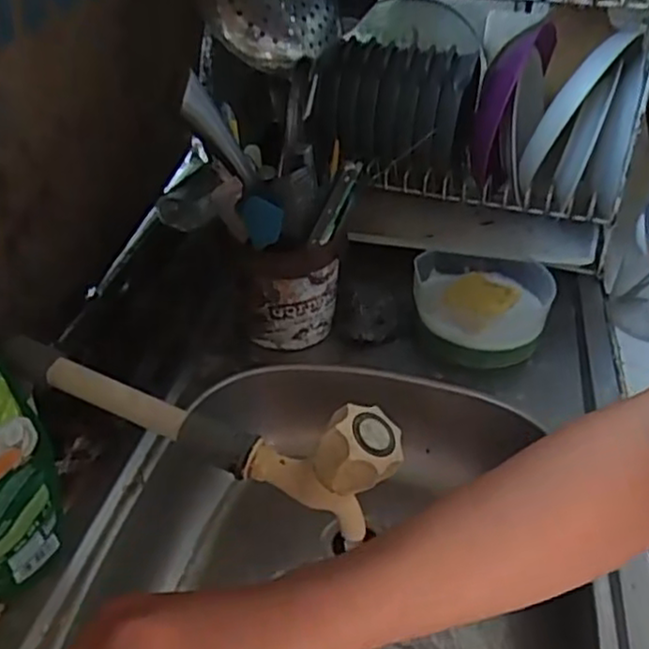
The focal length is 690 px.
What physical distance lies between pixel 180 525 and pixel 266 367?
0.181 meters

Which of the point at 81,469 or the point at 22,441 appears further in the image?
the point at 81,469

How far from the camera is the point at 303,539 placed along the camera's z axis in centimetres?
69.8

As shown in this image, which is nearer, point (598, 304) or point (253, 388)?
point (253, 388)

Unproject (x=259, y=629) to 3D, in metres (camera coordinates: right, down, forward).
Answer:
(-0.026, 0.121, 0.273)

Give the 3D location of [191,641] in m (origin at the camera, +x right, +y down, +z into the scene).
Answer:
(-0.049, 0.118, 0.256)

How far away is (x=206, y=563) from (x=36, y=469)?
22.0cm

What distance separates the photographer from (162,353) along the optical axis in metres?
0.719

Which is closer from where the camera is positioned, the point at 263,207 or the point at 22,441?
the point at 22,441

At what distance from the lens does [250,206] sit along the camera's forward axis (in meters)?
0.619

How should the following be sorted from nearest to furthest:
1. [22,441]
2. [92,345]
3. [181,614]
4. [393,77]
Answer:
[181,614], [22,441], [92,345], [393,77]

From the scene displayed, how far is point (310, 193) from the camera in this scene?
2.167 feet

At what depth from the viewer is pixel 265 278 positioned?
68.3 centimetres

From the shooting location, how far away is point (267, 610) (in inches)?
11.07

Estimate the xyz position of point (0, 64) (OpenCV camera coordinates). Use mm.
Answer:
(-239, -192, 509)

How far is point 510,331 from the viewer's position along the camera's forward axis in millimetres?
715

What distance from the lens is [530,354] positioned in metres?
0.735

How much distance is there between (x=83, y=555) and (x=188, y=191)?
0.504 meters

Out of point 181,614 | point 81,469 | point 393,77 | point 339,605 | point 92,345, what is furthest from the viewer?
point 393,77

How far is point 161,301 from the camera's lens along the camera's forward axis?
757mm

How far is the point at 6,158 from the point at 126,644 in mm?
397

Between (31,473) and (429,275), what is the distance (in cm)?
47.5

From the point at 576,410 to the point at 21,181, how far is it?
551mm
